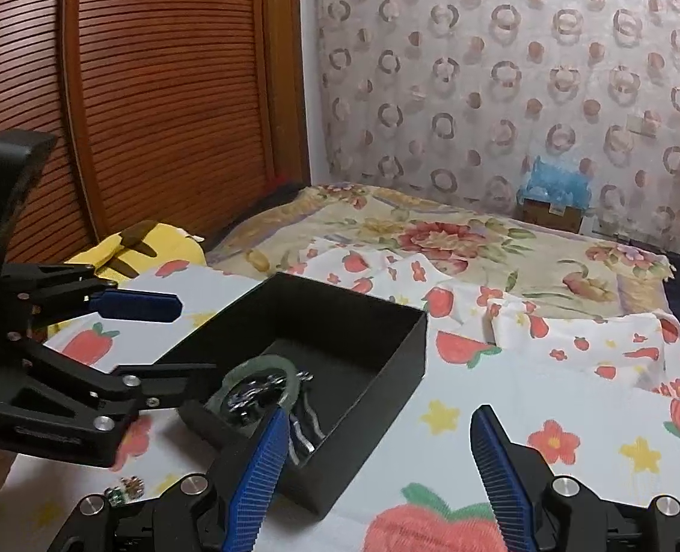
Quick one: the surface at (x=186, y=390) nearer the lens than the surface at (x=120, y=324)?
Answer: Yes
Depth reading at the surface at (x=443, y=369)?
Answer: 25.5 centimetres
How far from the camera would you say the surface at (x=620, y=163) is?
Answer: 140.4 centimetres
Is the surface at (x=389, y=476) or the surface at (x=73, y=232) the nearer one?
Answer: The surface at (x=389, y=476)
